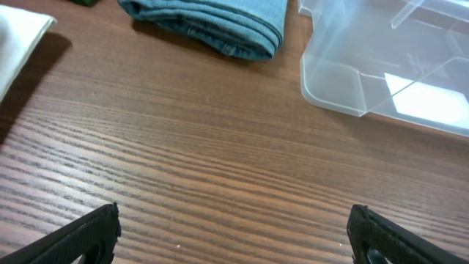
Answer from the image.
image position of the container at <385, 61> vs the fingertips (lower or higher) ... higher
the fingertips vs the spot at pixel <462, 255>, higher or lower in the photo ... higher
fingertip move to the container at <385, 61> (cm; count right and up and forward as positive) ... (+12.7, +3.8, +13.4)
